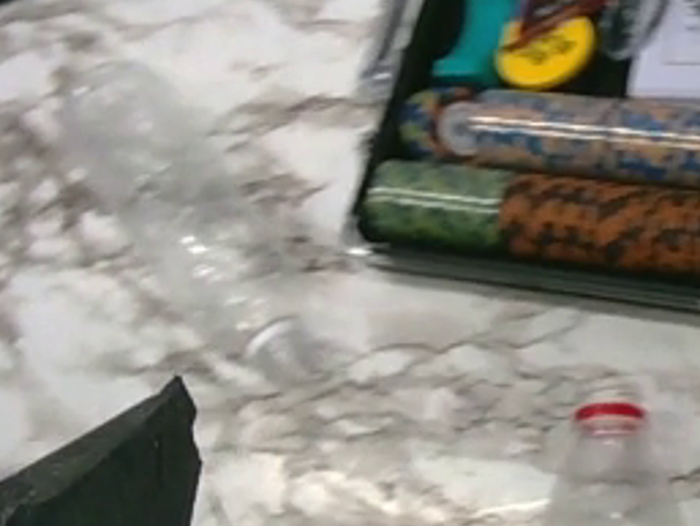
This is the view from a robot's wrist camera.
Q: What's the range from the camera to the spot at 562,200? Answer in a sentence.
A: Measured from the camera, the spot at 562,200 is 47.7 centimetres away.
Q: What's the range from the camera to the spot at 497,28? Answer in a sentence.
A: Measured from the camera, the spot at 497,28 is 56.1 centimetres away.
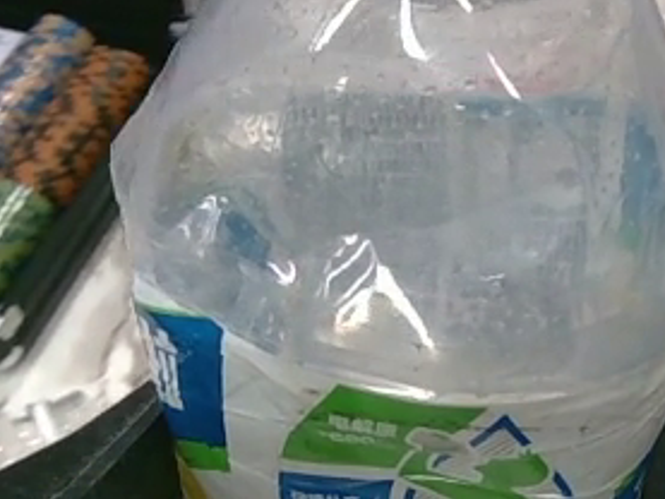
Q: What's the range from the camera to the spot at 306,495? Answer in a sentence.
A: Measured from the camera, the spot at 306,495 is 11.0 centimetres away.
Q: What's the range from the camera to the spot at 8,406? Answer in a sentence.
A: Measured from the camera, the spot at 8,406 is 46.5 centimetres away.
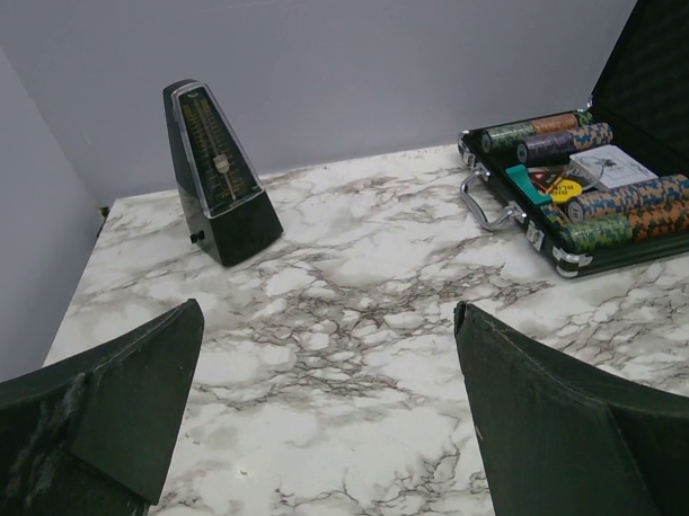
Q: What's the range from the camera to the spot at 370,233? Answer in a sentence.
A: Measured from the camera, the spot at 370,233 is 56.8 centimetres away.
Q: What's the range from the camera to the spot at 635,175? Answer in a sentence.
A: Measured from the camera, the spot at 635,175 is 54.9 centimetres away.
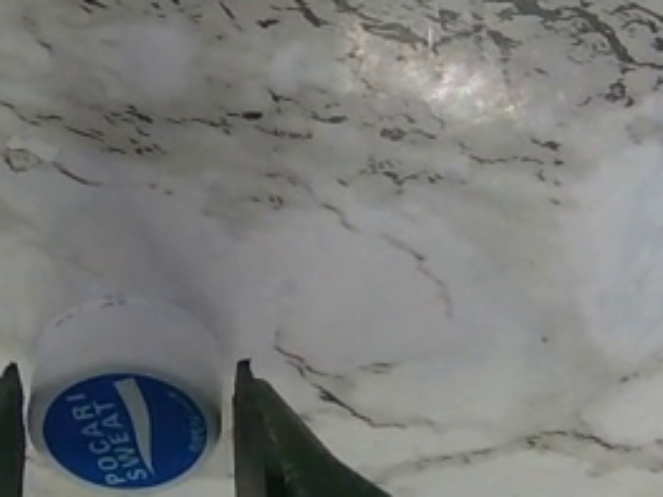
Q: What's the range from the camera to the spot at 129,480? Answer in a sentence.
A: Measured from the camera, the spot at 129,480 is 15.0 centimetres away.
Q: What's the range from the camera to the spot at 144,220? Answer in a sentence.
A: Measured from the camera, the spot at 144,220 is 14.3 centimetres away.
